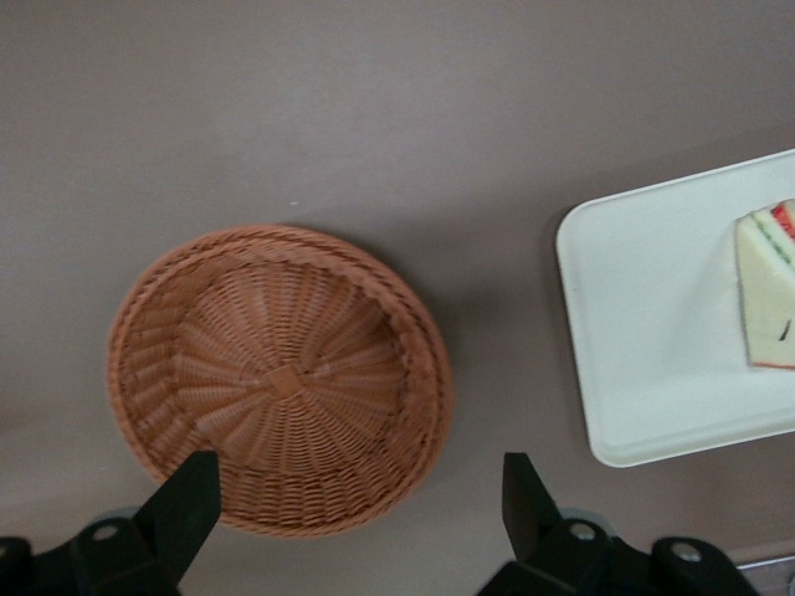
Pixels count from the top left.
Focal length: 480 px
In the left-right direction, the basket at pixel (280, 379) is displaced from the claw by 100mm to the left.
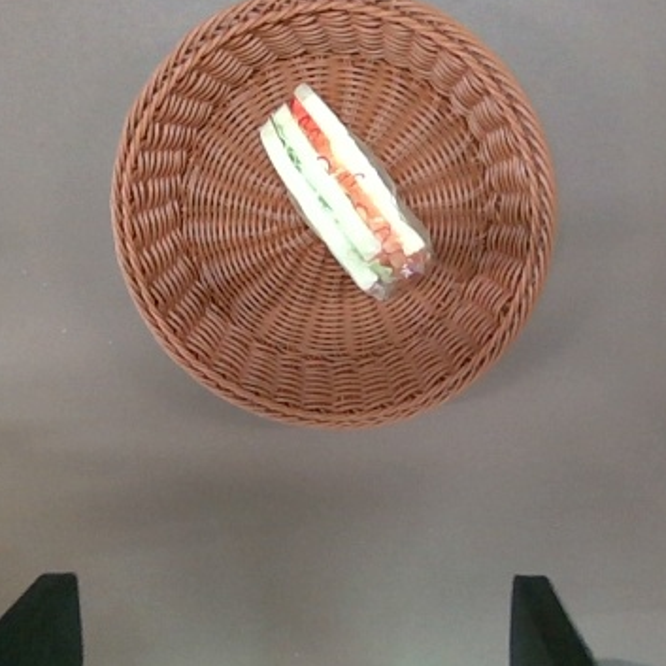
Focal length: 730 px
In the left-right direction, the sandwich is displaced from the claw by 7mm to the right.
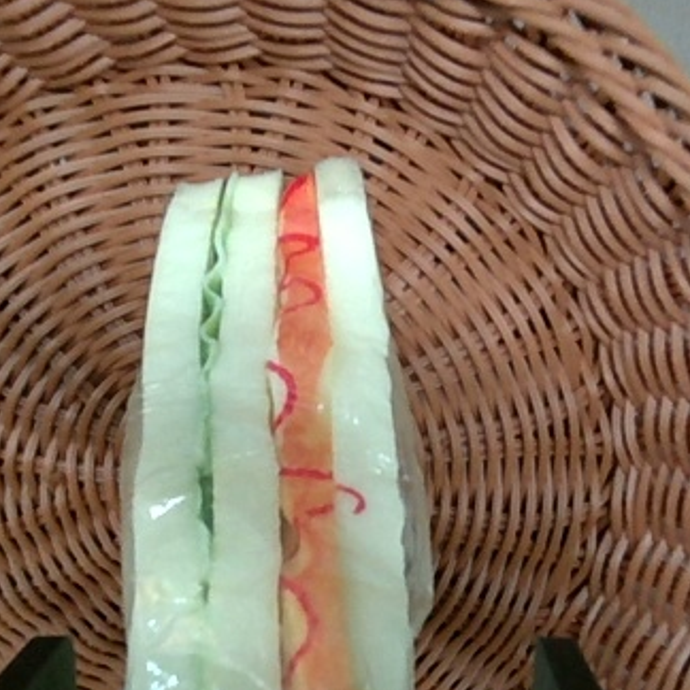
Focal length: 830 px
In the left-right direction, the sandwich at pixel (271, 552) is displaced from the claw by 6mm to the left.
